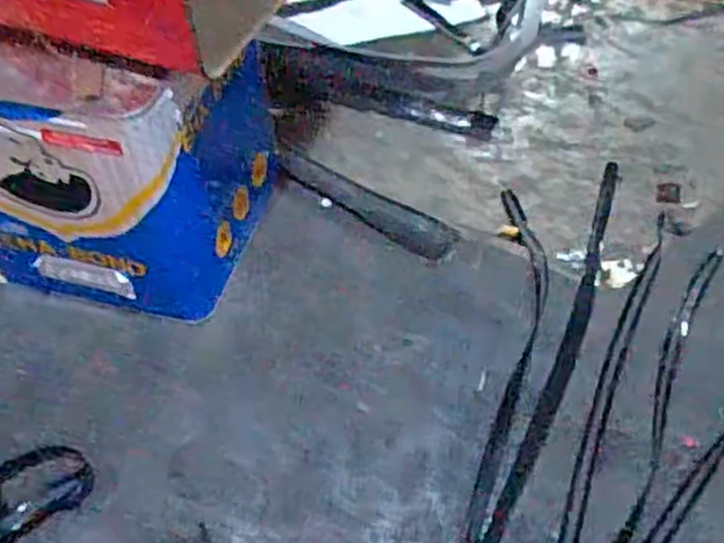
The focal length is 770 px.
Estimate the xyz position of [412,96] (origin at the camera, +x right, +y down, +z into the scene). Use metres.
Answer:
(0.064, -0.220, 0.970)

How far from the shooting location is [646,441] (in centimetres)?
66.6

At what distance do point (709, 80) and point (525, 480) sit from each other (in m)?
0.640

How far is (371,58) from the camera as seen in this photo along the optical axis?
3.330 feet

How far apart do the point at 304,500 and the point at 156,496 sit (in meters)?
0.122

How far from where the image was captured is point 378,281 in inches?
30.25

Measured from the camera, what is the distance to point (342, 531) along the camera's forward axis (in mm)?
620

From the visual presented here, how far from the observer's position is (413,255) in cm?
79.1

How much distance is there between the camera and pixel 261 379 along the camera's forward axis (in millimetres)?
720

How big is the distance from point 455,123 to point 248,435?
471mm

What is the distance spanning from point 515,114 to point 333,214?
0.303 metres

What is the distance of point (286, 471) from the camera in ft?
2.135

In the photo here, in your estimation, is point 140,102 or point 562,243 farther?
point 562,243

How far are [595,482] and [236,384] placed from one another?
33.1 centimetres

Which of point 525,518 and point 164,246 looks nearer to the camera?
point 525,518

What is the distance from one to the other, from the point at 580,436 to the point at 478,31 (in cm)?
61.9

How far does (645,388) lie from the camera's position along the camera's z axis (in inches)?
27.47

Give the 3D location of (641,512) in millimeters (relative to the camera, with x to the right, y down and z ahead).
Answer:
(231, 199, 634)

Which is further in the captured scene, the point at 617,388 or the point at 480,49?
the point at 480,49

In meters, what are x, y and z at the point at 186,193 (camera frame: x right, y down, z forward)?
(-0.168, -0.075, 0.738)

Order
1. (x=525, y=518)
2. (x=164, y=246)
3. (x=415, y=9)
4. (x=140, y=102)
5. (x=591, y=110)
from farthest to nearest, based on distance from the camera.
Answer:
(x=415, y=9), (x=591, y=110), (x=164, y=246), (x=525, y=518), (x=140, y=102)

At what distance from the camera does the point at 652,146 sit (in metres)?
0.924

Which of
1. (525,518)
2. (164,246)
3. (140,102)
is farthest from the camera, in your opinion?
(164,246)
